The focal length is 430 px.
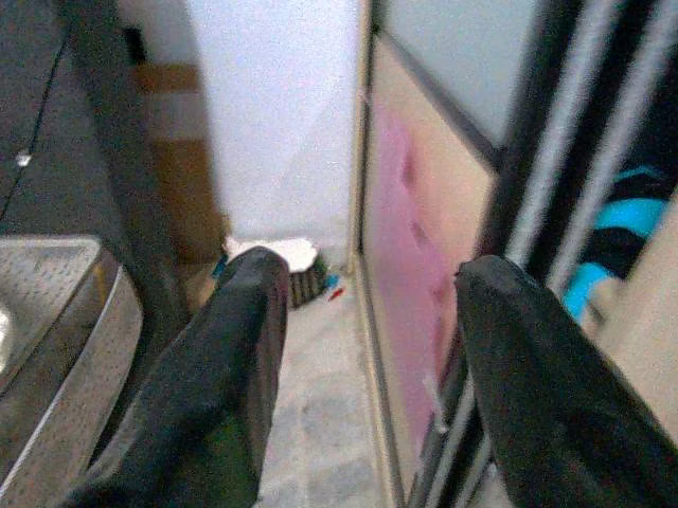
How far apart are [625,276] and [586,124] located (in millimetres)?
206

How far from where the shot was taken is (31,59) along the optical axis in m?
0.637

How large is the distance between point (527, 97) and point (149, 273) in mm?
823

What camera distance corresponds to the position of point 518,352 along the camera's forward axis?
2.78 inches

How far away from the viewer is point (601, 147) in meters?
0.258

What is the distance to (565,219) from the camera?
0.290m

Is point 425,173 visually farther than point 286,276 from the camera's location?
Yes

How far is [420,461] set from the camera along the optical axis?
56.2 centimetres

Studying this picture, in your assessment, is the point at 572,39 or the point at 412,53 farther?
the point at 412,53

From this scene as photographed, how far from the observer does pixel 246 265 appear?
8.8 centimetres

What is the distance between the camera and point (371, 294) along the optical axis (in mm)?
1110

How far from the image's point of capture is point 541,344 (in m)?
0.067

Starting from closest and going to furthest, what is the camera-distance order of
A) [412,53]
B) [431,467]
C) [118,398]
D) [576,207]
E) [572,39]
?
[572,39] < [576,207] < [431,467] < [412,53] < [118,398]

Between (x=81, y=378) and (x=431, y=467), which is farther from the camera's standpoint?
(x=81, y=378)

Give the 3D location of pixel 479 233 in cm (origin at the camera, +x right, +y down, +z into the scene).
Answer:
(11.4, -1.5, 35.1)

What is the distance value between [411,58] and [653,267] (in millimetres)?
438

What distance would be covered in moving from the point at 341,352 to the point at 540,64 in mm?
922

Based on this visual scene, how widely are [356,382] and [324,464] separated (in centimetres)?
20.6

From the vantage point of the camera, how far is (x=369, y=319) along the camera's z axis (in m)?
1.046

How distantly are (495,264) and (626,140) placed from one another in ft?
0.716

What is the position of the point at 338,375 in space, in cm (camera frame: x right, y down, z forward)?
(0.0, 29.5, 103.3)

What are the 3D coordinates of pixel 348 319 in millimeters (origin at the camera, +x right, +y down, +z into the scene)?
(26, 186, 1190)

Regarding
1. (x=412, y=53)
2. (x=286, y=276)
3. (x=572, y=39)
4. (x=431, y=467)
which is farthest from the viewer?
(x=412, y=53)
